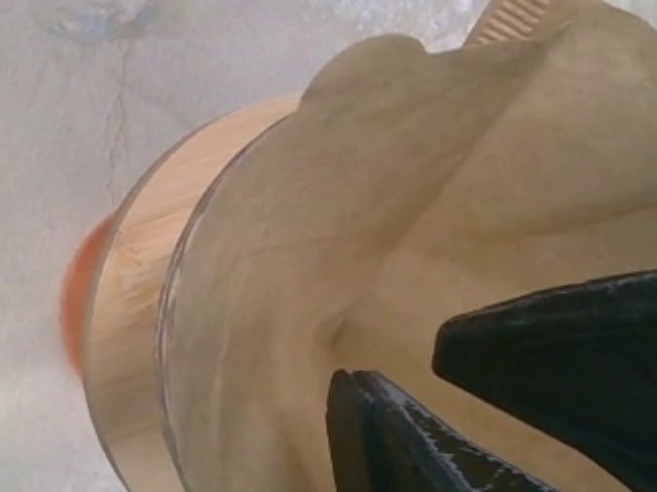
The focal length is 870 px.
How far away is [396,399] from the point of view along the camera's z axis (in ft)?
0.42

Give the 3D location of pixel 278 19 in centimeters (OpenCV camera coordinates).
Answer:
(-2.2, -9.4, 36.2)

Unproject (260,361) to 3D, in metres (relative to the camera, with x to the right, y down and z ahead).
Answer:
(-0.012, 0.019, 0.145)

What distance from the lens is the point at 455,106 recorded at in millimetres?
141

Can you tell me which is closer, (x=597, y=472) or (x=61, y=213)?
(x=597, y=472)

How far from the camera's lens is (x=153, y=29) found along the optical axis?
0.34m

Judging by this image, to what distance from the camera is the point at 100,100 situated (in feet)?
1.07

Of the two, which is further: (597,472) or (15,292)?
(15,292)

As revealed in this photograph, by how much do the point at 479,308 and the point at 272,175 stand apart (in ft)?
0.14

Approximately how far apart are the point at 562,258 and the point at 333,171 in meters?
0.04

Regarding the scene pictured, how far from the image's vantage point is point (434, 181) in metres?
0.15

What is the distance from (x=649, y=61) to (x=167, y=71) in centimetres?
23.1

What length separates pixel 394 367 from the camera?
6.14 inches

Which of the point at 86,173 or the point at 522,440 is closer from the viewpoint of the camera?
the point at 522,440

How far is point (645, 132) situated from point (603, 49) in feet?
0.05

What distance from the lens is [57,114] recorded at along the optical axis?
31.9 centimetres

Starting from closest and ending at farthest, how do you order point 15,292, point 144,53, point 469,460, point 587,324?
point 469,460 < point 587,324 < point 15,292 < point 144,53

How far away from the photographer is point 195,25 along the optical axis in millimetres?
344

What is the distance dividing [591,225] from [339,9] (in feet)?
0.81

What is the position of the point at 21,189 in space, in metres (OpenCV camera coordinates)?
(-0.114, -0.021, 0.312)

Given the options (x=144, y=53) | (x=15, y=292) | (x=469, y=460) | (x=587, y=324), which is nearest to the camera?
(x=469, y=460)

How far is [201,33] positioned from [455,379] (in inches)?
9.29

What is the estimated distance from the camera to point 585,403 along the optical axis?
0.14 meters
